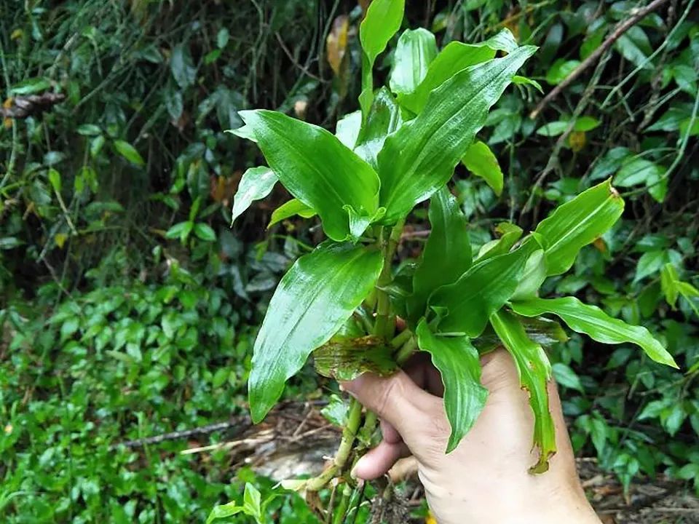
check: width of the broad green leaf @ (308, 315) < 3 cm? Answer: No.
Tell me the actual length of the yellow leaf @ (337, 43). Use cm. Answer: About 7.0 cm.
Would you mind estimating how wide the yellow leaf @ (337, 43) is, in cm? Answer: About 2.5 cm.
whats closer to the camera the green stem @ (341, 450) or the broad green leaf @ (308, 315) Answer: The broad green leaf is the nearer one.
What distance is the yellow leaf @ (337, 43) from the camera at, in cm? Answer: Looks like 99.2 cm.
Looking at the picture, what's the actual width of the green stem @ (341, 450), in cm? Answer: Roughly 0.9 cm.
